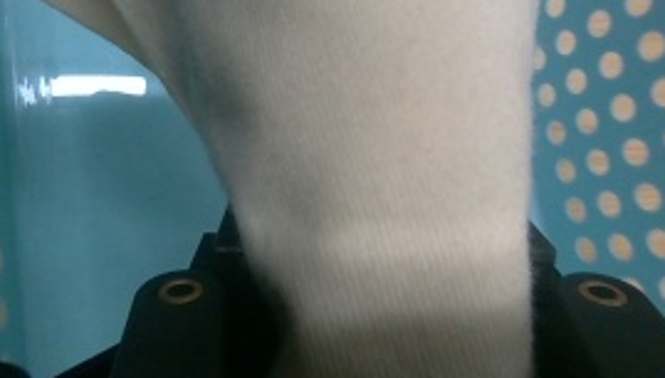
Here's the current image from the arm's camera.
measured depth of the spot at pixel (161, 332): 6.5 cm
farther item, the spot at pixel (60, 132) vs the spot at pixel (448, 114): the spot at pixel (60, 132)
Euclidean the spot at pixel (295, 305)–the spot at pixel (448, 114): 3.0 cm
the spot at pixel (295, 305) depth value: 6.9 cm
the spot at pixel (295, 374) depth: 7.1 cm
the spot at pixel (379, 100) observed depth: 6.2 cm
